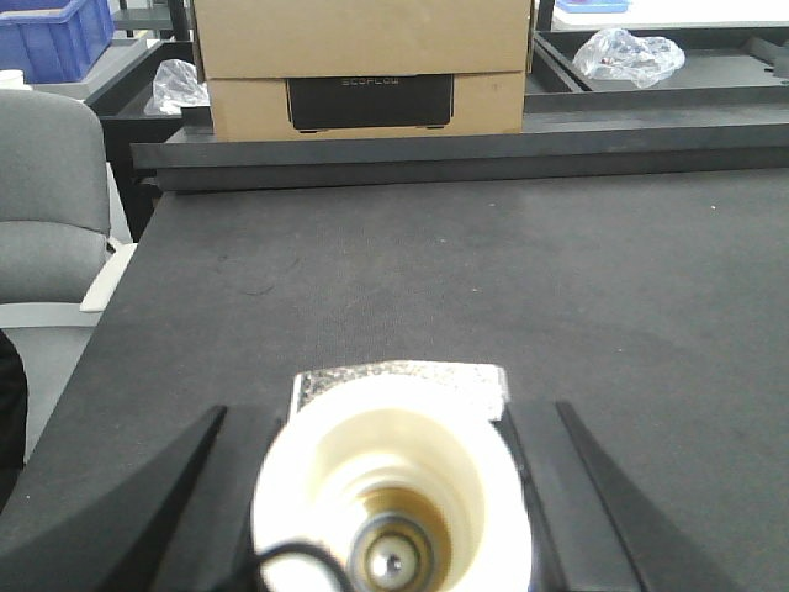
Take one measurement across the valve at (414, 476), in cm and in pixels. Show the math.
Physical size ≈ 3.9 cm
Edge pixels: (258, 476), (519, 476)
Size in pixels = 519 - 258 = 261 px
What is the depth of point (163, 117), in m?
1.10
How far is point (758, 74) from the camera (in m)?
1.49
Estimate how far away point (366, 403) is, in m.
0.11
